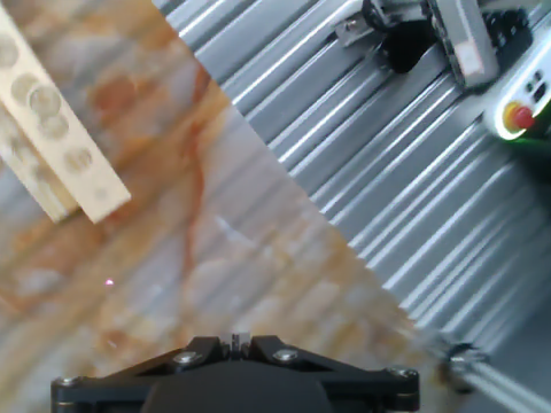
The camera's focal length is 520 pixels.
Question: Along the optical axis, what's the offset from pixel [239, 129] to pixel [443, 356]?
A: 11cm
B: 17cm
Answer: B: 17cm

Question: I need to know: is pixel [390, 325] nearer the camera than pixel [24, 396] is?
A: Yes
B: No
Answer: B: No

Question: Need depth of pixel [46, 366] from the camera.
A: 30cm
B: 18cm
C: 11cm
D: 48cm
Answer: D: 48cm

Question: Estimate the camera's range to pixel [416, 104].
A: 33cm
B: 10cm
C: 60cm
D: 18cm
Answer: C: 60cm

